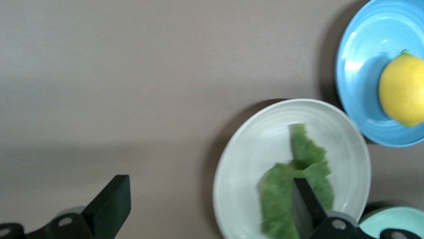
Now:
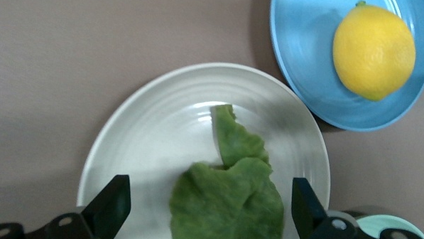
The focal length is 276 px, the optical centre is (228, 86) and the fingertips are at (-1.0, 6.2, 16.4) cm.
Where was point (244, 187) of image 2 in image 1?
[310, 181]
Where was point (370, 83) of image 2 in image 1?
[405, 114]
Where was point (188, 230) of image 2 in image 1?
[272, 207]
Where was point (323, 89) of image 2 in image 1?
[370, 113]
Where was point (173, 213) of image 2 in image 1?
[264, 195]
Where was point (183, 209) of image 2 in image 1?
[270, 193]
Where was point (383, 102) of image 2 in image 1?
[414, 127]
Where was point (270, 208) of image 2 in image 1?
[326, 196]
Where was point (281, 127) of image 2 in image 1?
[338, 141]
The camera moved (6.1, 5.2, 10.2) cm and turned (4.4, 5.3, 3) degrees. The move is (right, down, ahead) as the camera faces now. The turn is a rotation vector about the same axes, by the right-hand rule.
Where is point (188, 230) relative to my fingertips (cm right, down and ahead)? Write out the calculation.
In image 1: (272, 207)
Lens distortion: small
With the camera's turn undone = (272, 207) rotated by (-4.4, -5.3, -3) degrees = (254, 230)
Parallax in x = 254 - 188 = 66 px
Pixels from centre = 254 - 228 = 26 px
Depth = (focal length * move right - pixels from centre * move ahead) / parallax = (276 * 6.1 - 26 * 10.2) / 66 = (1683.6 - 265.2) / 66 = 1418.4 / 66 = 21.5 cm
Right of the camera = (x - centre x) * depth / focal length = (188 - 228) * 21.5 / 276 = -3.1 cm
Down from the camera = (y - centre y) * depth / focal length = (230 - 86) * 21.5 / 276 = 11.2 cm
Offset = (right, down, depth) - fingertips = (-3.1, 11.2, 21.5) - (-1.0, 6.2, 16.4) = (-2.1, 5.0, 5.1) cm
Between the fingers? no
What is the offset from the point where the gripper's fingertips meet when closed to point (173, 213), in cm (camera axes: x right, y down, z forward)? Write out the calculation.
In image 1: (264, 195)
Lens distortion: small
With the camera's turn undone = (264, 195) rotated by (-4.4, -5.3, -3) degrees = (245, 218)
Parallax in x = 245 - 173 = 72 px
Pixels from centre = 245 - 228 = 17 px
Depth = (focal length * move right - pixels from centre * move ahead) / parallax = (276 * 6.1 - 17 * 10.2) / 72 = (1683.6 - 173.4) / 72 = 1510.2 / 72 = 21.0 cm
Right of the camera = (x - centre x) * depth / focal length = (173 - 228) * 21.0 / 276 = -4.2 cm
Down from the camera = (y - centre y) * depth / focal length = (213 - 86) * 21.0 / 276 = 9.7 cm
Offset = (right, down, depth) - fingertips = (-4.2, 9.7, 21.0) - (-1.0, 6.2, 16.4) = (-3.2, 3.5, 4.6) cm
Between the fingers? no
